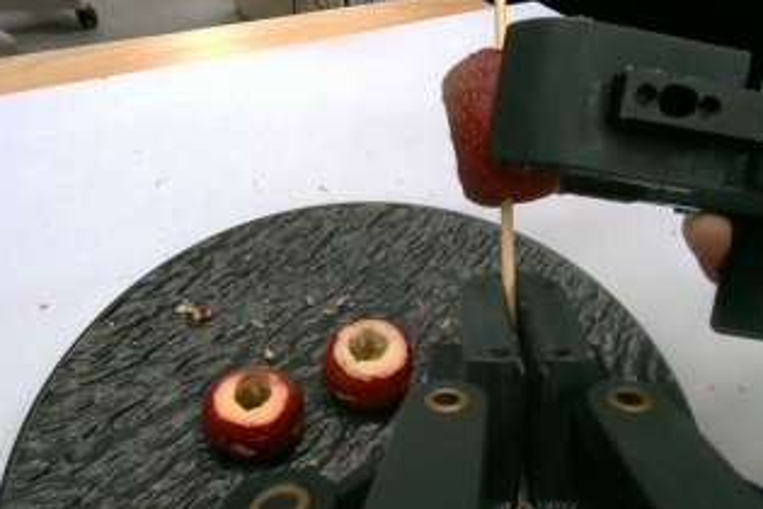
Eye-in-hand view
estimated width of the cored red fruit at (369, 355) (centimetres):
3
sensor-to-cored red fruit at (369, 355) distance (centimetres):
18
